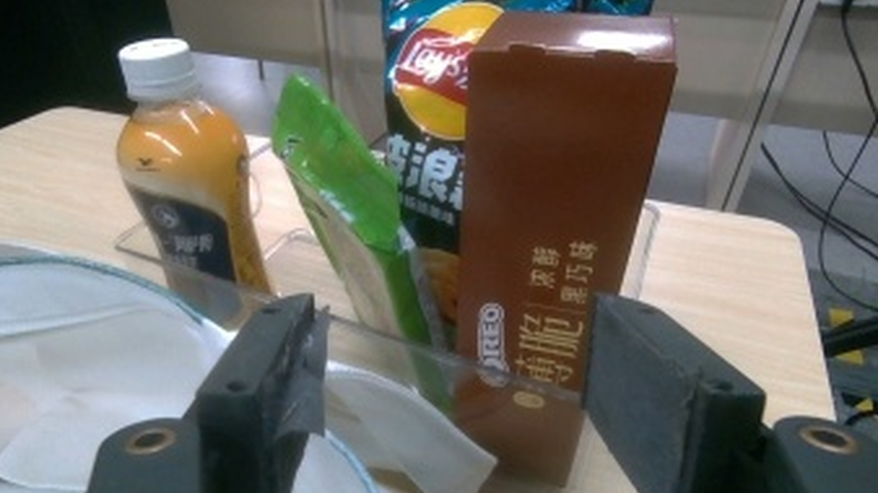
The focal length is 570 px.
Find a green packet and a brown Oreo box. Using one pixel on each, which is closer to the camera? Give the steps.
Green packet: pixel (344, 185), depth: about 20.6 cm
Brown Oreo box: pixel (570, 71), depth: about 14.5 cm
Depths: 14.5 < 20.6
Closer: brown Oreo box
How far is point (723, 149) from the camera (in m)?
1.624
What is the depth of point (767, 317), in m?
0.354
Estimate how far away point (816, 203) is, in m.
1.668
